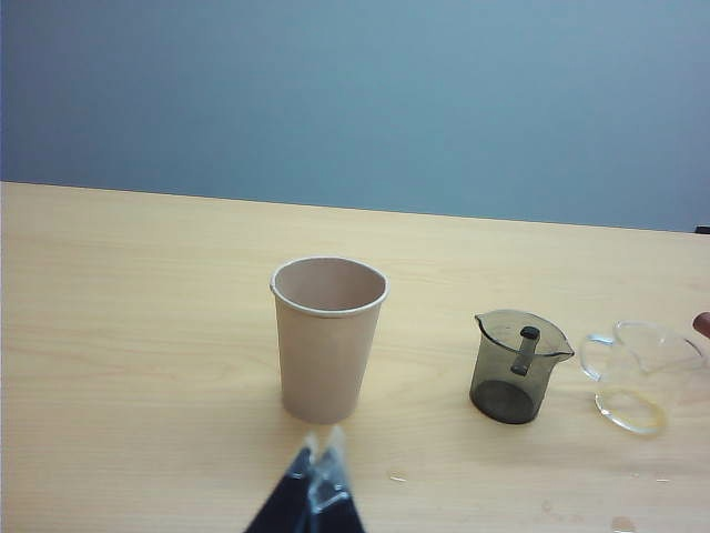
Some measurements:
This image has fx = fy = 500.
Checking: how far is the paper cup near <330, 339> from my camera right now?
11.6 inches

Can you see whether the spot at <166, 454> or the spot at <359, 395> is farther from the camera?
the spot at <359, 395>

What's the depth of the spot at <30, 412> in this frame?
12.5 inches

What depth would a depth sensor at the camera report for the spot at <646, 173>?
28.8 inches

